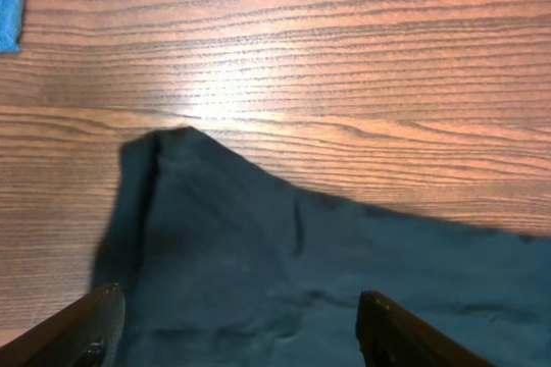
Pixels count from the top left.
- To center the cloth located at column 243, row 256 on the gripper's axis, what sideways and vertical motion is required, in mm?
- Right: 1 mm / down: 101 mm.
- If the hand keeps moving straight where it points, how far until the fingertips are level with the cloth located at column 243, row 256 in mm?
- Approximately 148 mm.
